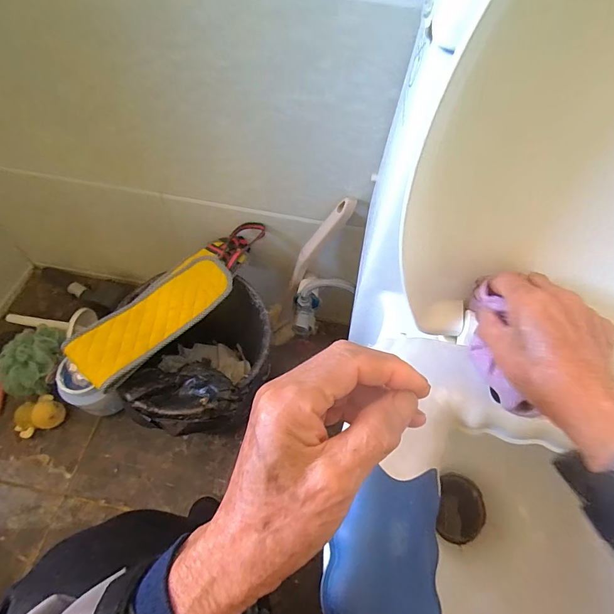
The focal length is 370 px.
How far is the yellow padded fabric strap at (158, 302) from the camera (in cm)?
58.2
